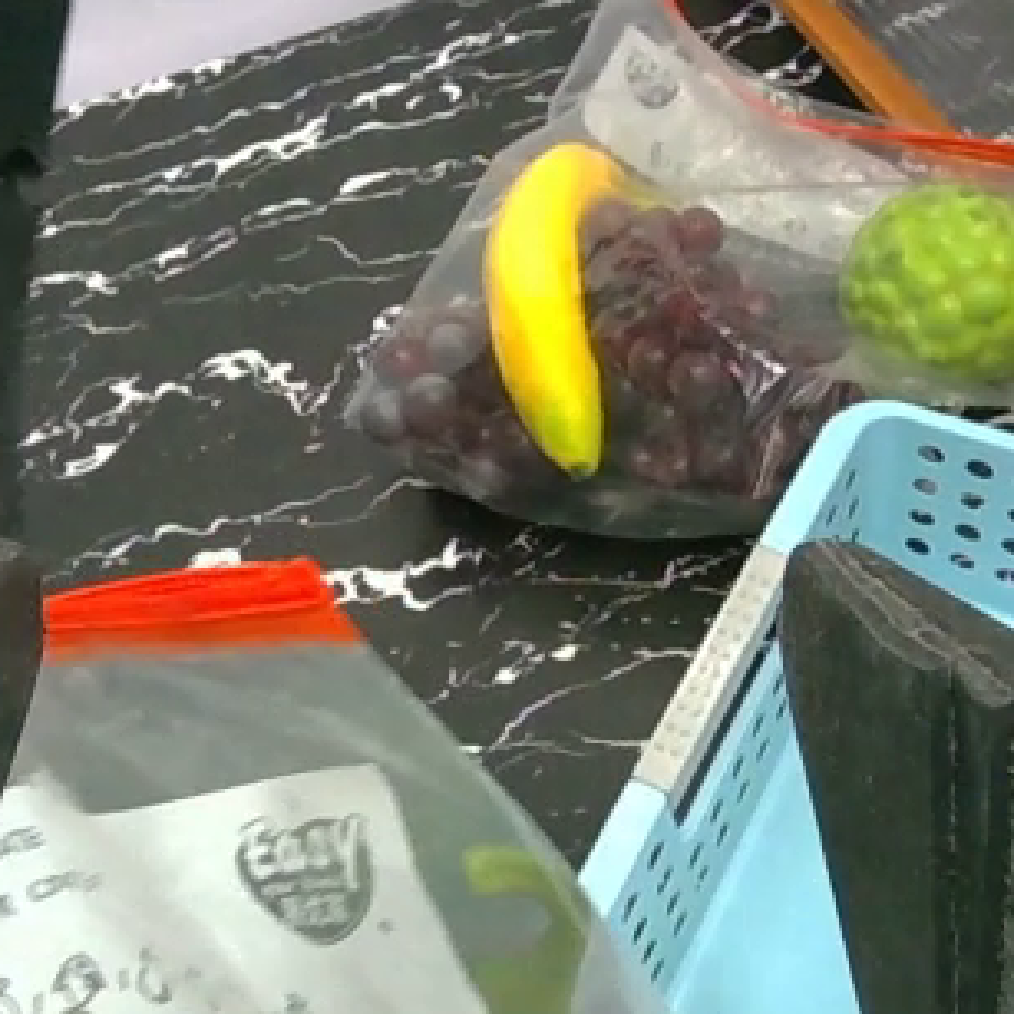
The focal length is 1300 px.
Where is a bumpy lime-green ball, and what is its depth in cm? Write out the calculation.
Location: (952, 279)
Endpoints: (929, 372), (988, 193)
Size in the image = sqrt((988 - 929)^2 + (372 - 193)^2) = 188 px
Real size ≈ 6.7 cm
Distance from the camera = focal length * real size / size in the image = 1300 * 6.7 / 188 = 46.3 cm
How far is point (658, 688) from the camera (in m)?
0.440
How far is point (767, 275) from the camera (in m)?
0.458
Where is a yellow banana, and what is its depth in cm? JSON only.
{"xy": [533, 246], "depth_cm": 46.6}
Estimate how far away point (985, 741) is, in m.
0.092
